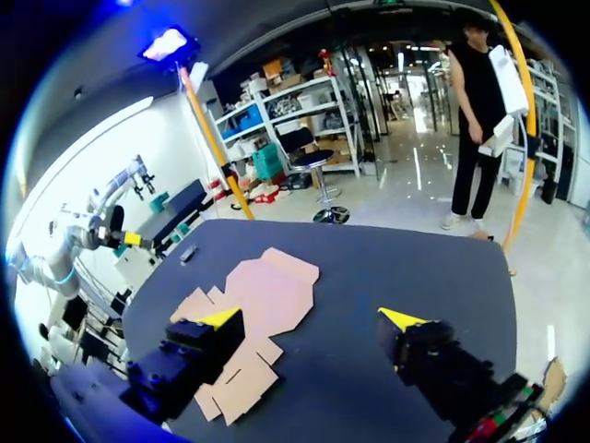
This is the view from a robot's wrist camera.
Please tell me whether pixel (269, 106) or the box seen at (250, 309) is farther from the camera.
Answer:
Pixel (269, 106).
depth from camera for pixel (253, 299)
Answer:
41.0 cm.
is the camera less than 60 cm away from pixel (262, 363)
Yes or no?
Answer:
Yes.
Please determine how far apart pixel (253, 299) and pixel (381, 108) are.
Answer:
486.4 cm.
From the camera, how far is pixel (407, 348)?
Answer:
6.4 cm.
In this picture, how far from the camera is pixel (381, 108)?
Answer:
359.5 cm.
